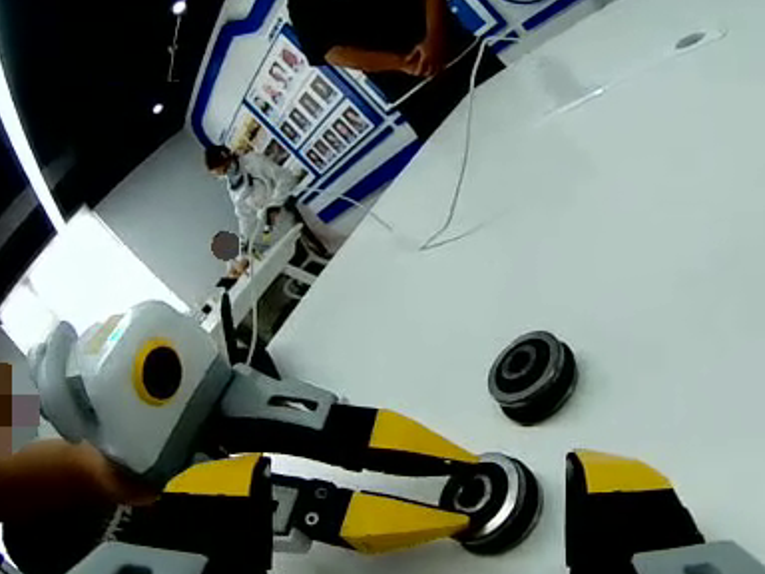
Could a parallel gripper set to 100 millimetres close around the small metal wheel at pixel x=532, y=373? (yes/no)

yes

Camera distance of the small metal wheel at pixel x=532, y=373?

about 18.0 centimetres

